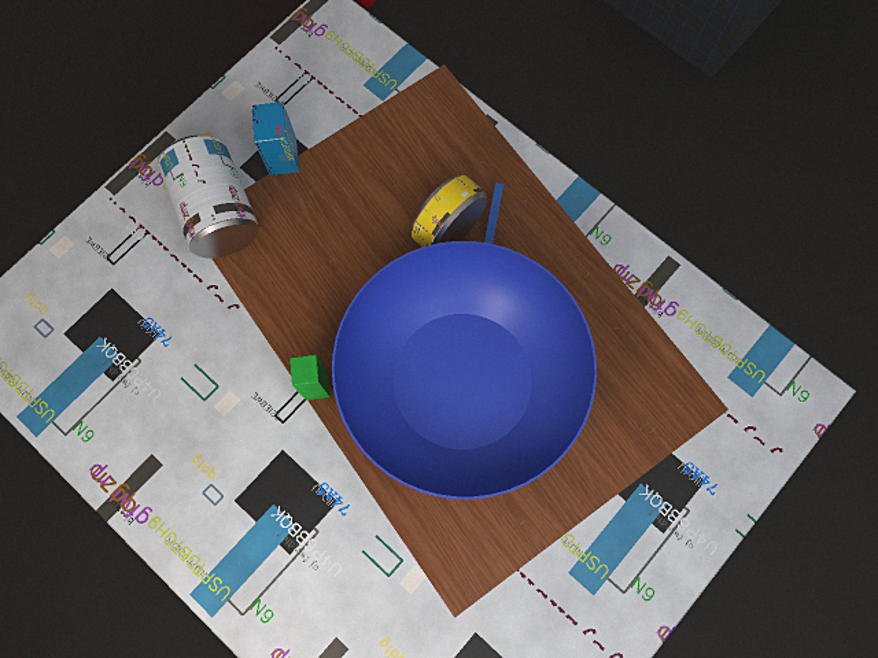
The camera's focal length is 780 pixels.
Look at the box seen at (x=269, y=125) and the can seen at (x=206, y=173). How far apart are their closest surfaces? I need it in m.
About 0.030m.
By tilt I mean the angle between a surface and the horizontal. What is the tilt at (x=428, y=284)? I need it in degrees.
About 45°.
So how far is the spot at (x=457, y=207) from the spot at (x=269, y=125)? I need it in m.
About 0.215m.
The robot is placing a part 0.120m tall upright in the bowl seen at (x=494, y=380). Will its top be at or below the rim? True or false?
False.
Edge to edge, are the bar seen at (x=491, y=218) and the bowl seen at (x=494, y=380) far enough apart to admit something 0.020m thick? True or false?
True.
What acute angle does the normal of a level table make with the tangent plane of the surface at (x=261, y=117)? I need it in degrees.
About 90°.
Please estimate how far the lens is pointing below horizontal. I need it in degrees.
About 74°.
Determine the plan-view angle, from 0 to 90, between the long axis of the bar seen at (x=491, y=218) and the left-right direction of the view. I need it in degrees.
About 79°.
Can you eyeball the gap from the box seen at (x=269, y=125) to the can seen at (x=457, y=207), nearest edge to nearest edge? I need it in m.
About 0.154m.
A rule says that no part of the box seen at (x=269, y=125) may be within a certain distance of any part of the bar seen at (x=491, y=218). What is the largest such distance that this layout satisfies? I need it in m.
About 0.217m.
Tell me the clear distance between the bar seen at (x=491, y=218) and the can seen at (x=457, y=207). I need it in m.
About 0.012m.
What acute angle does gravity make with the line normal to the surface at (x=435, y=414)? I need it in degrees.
About 0°.
